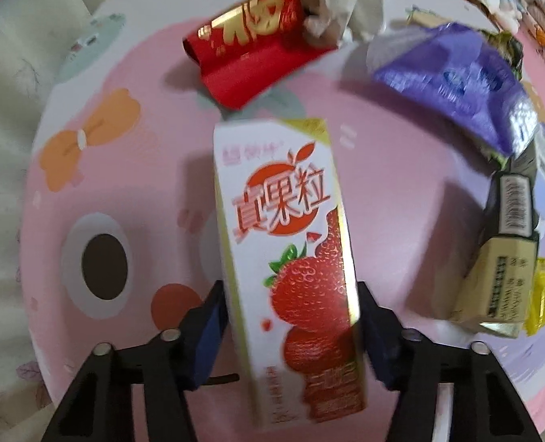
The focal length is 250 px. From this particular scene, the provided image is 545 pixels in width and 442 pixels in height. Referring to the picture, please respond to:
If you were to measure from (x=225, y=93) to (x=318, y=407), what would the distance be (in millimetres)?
200

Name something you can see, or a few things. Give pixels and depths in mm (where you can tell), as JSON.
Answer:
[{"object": "red packet", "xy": [247, 51]}, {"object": "pink bedspread", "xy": [400, 200], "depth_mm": 153}, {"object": "purple bag", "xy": [457, 83], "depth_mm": 130}, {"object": "strawberry carton", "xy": [288, 264], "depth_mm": 102}]

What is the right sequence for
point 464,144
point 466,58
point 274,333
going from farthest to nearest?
point 464,144, point 466,58, point 274,333

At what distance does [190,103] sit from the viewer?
174mm

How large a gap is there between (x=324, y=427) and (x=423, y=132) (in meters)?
0.238

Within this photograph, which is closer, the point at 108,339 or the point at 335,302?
the point at 335,302

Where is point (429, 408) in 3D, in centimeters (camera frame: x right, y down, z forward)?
(4.1, 5.1, 4.2)

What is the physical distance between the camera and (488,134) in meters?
0.133

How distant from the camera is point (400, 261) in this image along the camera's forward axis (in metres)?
0.146

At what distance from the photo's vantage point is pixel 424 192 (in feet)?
0.505

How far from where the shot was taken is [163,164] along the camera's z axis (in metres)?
0.165

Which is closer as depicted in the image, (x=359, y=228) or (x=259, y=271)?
(x=259, y=271)

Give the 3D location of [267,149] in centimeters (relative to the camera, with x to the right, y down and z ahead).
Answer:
(-0.2, -3.3, 11.1)

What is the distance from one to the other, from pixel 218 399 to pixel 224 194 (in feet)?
0.447

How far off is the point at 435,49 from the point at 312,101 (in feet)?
0.369

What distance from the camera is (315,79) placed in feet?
0.570

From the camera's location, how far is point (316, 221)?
0.346 feet

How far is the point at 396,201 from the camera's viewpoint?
0.153 m
